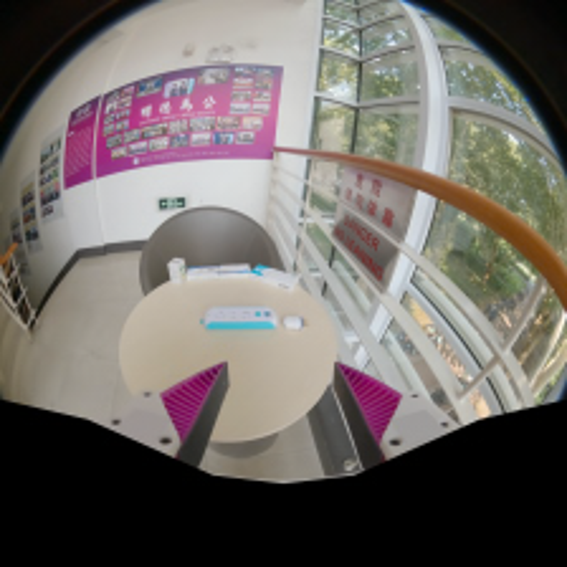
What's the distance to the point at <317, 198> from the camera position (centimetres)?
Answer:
~274.1 cm
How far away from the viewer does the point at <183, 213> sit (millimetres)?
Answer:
~1211 mm
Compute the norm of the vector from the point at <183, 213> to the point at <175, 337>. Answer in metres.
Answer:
~0.959 m
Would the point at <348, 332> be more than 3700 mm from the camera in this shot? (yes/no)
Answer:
no
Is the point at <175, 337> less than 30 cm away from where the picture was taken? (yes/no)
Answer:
no
